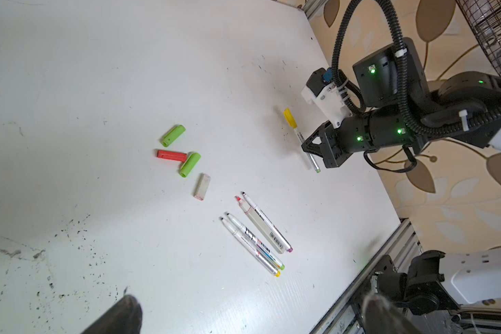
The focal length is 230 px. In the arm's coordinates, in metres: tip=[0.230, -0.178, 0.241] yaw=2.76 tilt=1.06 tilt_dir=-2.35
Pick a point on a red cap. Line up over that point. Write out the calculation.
Red cap: at (171, 155)
Where the gripper would land: (142, 304)
Error right in the image: about 0.001 m
Error up in the image: about 0.176 m
Image right, in the arm's axes = (cos(yaw), sin(yaw)) = (cos(2.76), sin(2.76)) = (-0.928, 0.372)
Image up, in the arm's axes = (-sin(yaw), cos(yaw)) = (-0.372, -0.928)
Move = error right * image right + error up * image up = 0.001 * (-0.928, 0.372) + 0.176 * (-0.372, -0.928) = (-0.066, -0.163) m
New position = tip + move = (0.230, -0.178) + (-0.066, -0.163) = (0.164, -0.341) m
Distance to move = sqrt((-0.066)^2 + (-0.163)^2) = 0.176 m
Lined up already (within 0.02 m)? 0.176 >= 0.02, so no
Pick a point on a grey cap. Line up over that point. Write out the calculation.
Grey cap: at (202, 185)
Where the gripper would land: (142, 304)
Error right in the image: about 0.052 m
Error up in the image: about 0.146 m
Image right, in the arm's axes = (cos(yaw), sin(yaw)) = (cos(2.76), sin(2.76)) = (-0.928, 0.372)
Image up, in the arm's axes = (-sin(yaw), cos(yaw)) = (-0.372, -0.928)
Move = error right * image right + error up * image up = 0.052 * (-0.928, 0.372) + 0.146 * (-0.372, -0.928) = (-0.103, -0.116) m
New position = tip + move = (0.230, -0.178) + (-0.103, -0.116) = (0.127, -0.294) m
Distance to move = sqrt((-0.103)^2 + (-0.116)^2) = 0.155 m
Lined up already (within 0.02 m)? 0.155 >= 0.02, so no
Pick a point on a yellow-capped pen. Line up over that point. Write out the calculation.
Yellow-capped pen: at (298, 134)
Where the gripper would land: (142, 304)
Error right in the image: about 0.256 m
Error up in the image: about 0.310 m
Image right, in the arm's axes = (cos(yaw), sin(yaw)) = (cos(2.76), sin(2.76)) = (-0.928, 0.372)
Image up, in the arm's axes = (-sin(yaw), cos(yaw)) = (-0.372, -0.928)
Move = error right * image right + error up * image up = 0.256 * (-0.928, 0.372) + 0.310 * (-0.372, -0.928) = (-0.353, -0.192) m
New position = tip + move = (0.230, -0.178) + (-0.353, -0.192) = (-0.123, -0.370) m
Distance to move = sqrt((-0.353)^2 + (-0.192)^2) = 0.402 m
Lined up already (within 0.02 m)? 0.402 >= 0.02, so no
